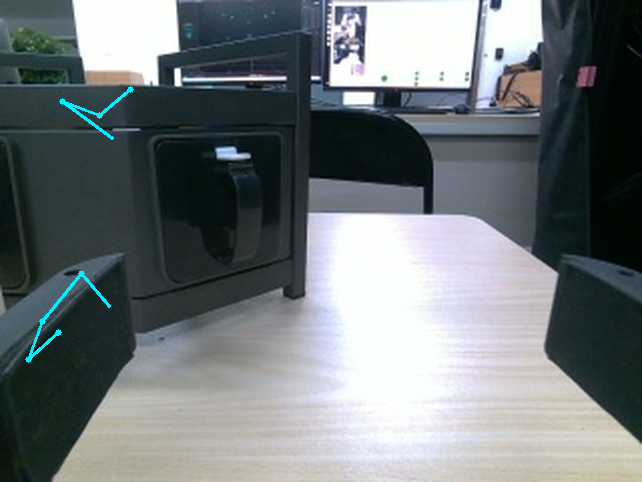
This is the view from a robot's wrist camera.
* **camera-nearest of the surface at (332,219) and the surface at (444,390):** The surface at (444,390)
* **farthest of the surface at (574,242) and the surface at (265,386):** The surface at (574,242)
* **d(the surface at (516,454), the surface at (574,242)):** 52.6 inches
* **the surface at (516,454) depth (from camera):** 6.4 inches
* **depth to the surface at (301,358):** 8.8 inches
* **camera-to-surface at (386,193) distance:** 59.2 inches
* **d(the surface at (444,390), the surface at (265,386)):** 3.2 inches
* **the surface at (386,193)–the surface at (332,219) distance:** 39.2 inches
